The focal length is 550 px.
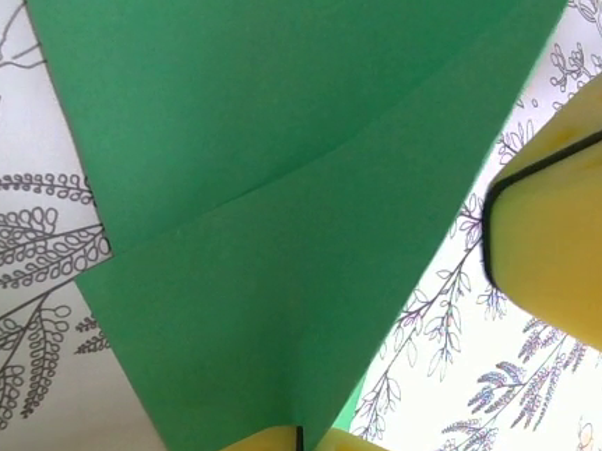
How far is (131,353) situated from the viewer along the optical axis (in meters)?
0.09

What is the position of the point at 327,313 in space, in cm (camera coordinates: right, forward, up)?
(0.5, 9.4, -1.5)

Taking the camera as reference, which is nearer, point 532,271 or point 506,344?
point 532,271

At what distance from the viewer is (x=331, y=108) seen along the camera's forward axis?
101mm

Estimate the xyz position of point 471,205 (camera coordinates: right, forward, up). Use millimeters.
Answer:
(46, 147, 5)

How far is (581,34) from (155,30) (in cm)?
15.0

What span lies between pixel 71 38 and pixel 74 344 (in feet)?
0.15

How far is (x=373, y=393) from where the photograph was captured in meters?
0.13

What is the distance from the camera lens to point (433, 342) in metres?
0.14

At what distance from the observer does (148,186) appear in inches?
3.54

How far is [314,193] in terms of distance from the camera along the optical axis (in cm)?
9.8

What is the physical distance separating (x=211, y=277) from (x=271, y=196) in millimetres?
18

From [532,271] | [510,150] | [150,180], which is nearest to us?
[532,271]

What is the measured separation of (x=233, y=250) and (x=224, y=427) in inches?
1.27

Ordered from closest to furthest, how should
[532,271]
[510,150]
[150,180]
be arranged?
[532,271] → [150,180] → [510,150]

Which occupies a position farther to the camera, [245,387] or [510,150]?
[510,150]

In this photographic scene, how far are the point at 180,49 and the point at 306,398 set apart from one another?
6.4 cm

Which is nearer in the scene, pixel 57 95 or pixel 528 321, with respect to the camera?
pixel 57 95

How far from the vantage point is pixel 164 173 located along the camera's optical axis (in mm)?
91

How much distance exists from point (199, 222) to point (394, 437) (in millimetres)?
76

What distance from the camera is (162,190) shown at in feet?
0.30

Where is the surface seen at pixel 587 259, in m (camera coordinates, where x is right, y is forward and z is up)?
(0.032, 0.061, -0.004)

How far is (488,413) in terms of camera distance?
157mm
